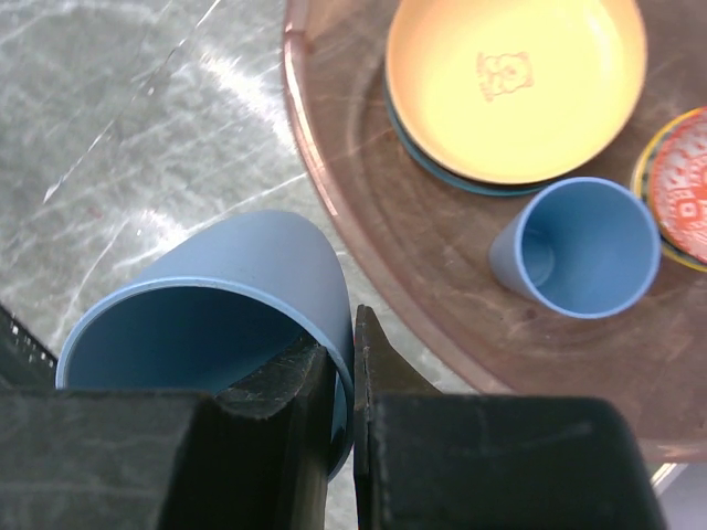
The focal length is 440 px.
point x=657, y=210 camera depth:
29.5cm
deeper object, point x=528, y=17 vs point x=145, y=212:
point x=145, y=212
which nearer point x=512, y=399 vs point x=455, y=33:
point x=512, y=399
